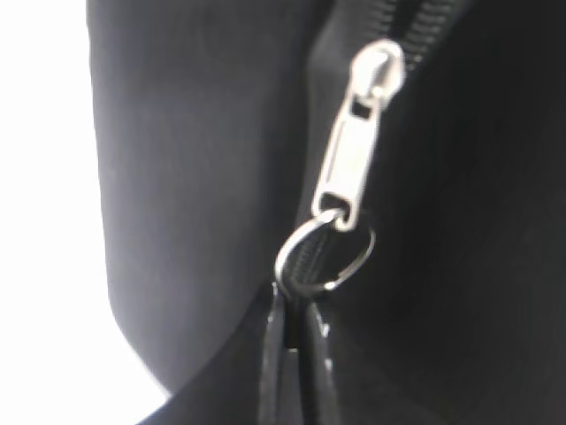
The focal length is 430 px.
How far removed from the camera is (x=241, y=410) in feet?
0.21

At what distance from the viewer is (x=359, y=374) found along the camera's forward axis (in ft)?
0.25

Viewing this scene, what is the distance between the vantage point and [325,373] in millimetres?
76

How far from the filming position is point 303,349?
8.9 centimetres

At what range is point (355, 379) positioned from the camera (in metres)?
0.07

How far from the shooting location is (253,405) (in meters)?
0.07

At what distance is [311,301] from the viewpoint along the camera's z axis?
0.343 ft
